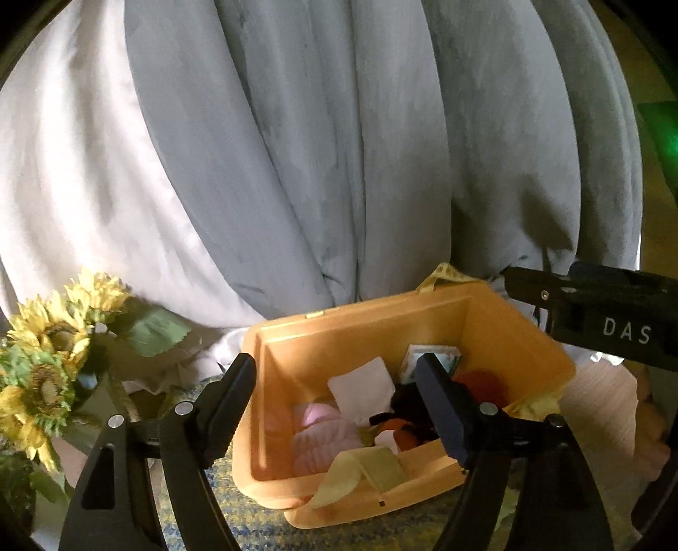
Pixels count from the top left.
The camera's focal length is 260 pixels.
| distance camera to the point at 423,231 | 27.8 centimetres |
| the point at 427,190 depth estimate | 25.0 centimetres |
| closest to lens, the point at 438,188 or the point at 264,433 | the point at 264,433 |
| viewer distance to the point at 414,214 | 26.4 centimetres |
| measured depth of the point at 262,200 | 23.7 centimetres |
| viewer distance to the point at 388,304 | 28.9 centimetres |
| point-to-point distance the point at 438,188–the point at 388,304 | 14.0 centimetres |
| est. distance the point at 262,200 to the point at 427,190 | 17.0 centimetres |
